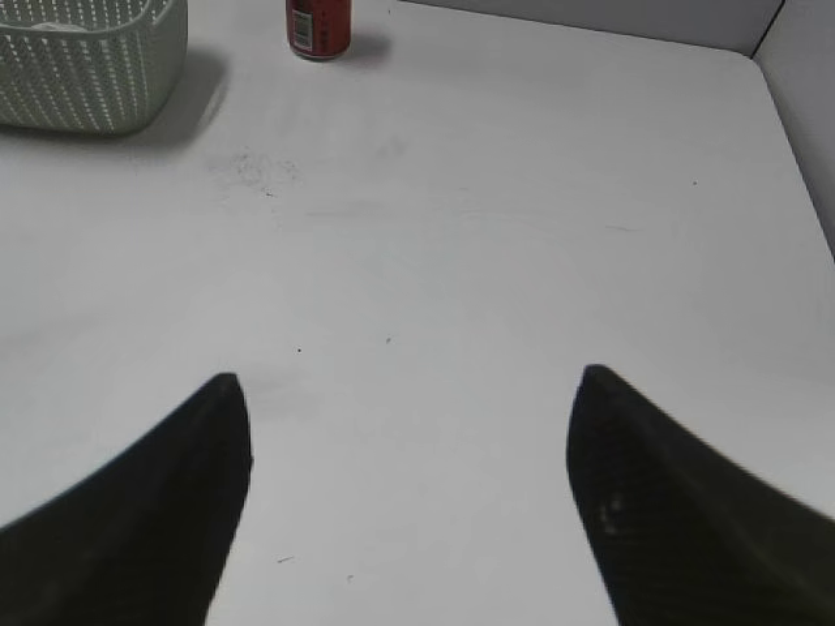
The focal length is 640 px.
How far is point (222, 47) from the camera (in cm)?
55.0
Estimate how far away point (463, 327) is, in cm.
38.6
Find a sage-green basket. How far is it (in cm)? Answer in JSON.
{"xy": [91, 78], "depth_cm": 41.7}
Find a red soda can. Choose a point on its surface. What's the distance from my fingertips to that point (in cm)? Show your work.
Where the fingertips would meet: at (414, 423), depth ≈ 12.1 cm
Red soda can: at (320, 26), depth ≈ 52.3 cm
Ahead = object depth - fingertip depth = 52.3 - 12.1 = 40.2 cm
Right of the fingertips ≈ -8.0 cm
Down from the fingertips ≈ -23.9 cm
Straight-line distance = √(ahead² + right² + down²) = √(40.2² + (-8.0)² + (-23.9)²) = 47.4 cm
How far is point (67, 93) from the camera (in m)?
0.425
